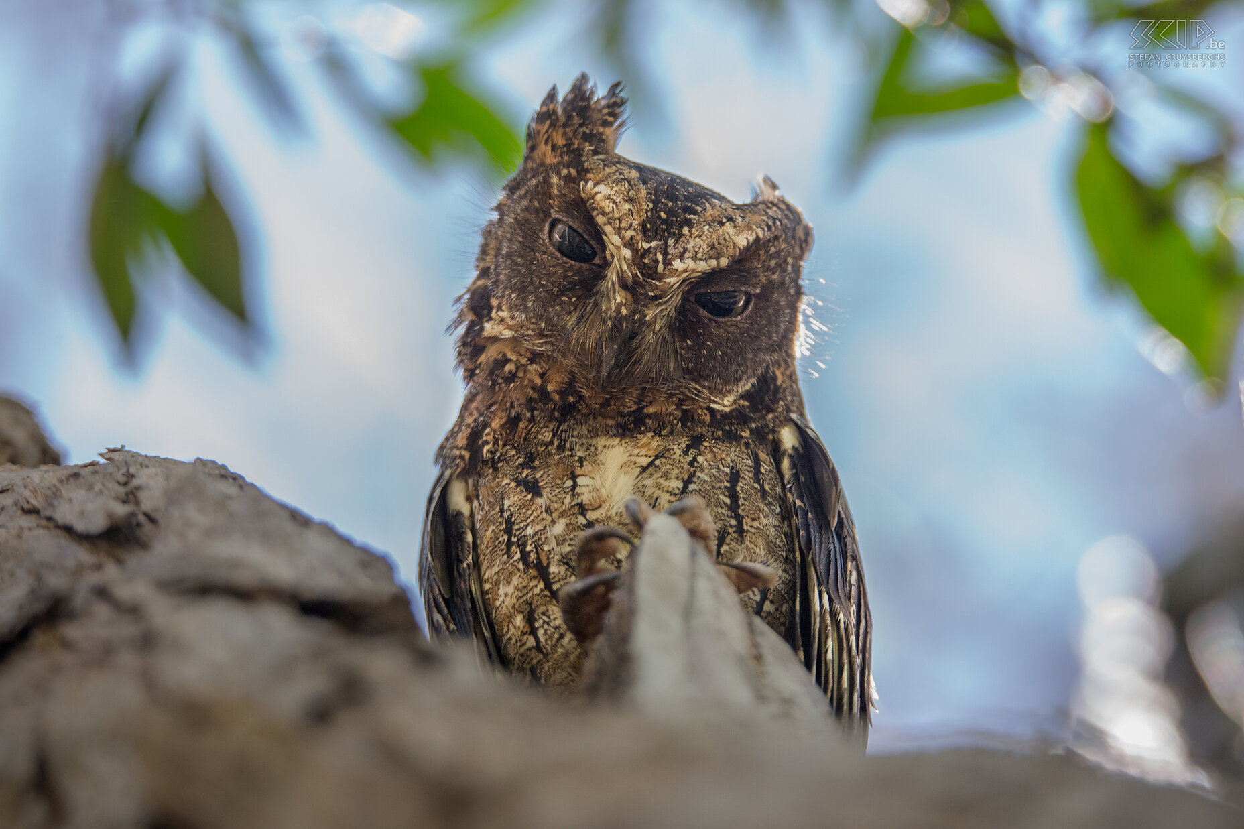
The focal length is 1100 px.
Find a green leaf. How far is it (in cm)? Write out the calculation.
Pixel: (117, 236)
Edges: (117, 157), (127, 344)
Apparent size = √((127 - 117)² + (344 - 157)²) = 187 px
Real size ≈ 5.3 cm
Depth = focal length × real size / apparent size = 1100 × 5.3 / 187 = 31.2 cm
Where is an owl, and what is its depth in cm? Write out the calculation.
Pixel: (633, 405)
Edges: (574, 86), (847, 724)
Apparent size = √((847 - 574)² + (724 - 86)²) = 694 px
Real size ≈ 20.2 cm
Depth = focal length × real size / apparent size = 1100 × 20.2 / 694 = 32.0 cm
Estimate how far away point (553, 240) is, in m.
0.327
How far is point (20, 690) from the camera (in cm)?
17.6
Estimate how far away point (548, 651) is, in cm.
30.0
